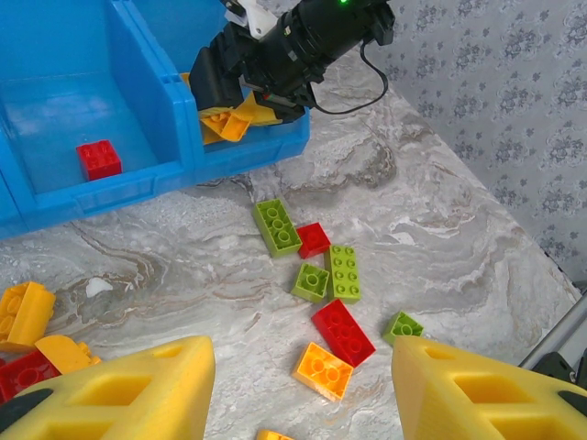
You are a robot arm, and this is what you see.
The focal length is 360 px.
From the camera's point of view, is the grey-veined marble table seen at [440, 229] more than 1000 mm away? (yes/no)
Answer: No.
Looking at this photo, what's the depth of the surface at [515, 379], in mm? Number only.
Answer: 66
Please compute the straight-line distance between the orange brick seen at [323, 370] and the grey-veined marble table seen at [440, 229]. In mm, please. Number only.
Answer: 285
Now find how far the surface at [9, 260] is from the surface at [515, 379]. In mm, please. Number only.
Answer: 390
